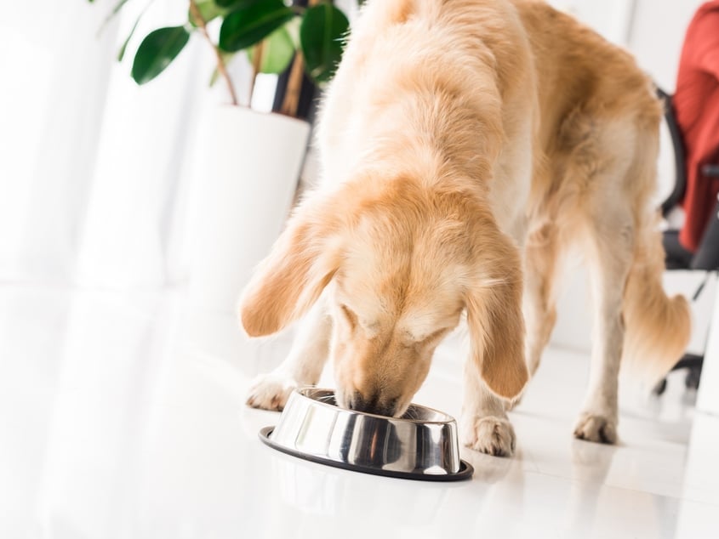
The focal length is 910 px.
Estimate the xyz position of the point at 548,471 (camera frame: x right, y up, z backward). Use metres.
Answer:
(0.43, -0.46, -2.05)

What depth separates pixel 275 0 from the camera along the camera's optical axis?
3957mm

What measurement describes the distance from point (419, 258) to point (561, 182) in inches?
56.7

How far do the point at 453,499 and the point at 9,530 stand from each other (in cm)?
80

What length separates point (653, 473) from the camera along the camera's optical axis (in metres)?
2.26

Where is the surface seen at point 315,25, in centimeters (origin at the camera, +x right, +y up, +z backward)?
(-19, 103, -388)

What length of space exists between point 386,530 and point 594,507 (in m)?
0.57

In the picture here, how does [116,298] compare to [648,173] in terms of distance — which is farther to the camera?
[116,298]

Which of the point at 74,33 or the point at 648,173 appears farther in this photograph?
the point at 74,33

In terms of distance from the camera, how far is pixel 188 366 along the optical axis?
2566mm

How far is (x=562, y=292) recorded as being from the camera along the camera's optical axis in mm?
3253

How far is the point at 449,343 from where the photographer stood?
17.9 feet

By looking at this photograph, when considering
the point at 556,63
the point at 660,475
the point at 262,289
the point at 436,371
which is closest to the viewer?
the point at 262,289

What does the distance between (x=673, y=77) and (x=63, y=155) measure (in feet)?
14.0

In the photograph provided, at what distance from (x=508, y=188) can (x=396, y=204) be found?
1.99 feet

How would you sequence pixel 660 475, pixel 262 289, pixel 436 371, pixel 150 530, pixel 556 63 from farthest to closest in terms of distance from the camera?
pixel 436 371 > pixel 556 63 > pixel 660 475 > pixel 262 289 > pixel 150 530

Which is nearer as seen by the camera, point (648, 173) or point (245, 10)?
point (648, 173)

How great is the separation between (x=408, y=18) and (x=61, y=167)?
2050mm

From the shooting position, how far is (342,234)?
1693 mm

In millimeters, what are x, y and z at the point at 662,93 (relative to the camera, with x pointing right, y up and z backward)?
(1354, 785, -4061)

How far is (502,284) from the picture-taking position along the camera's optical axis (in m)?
1.71

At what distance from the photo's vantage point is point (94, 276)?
13.4 ft

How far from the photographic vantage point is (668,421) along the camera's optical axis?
3.36 meters
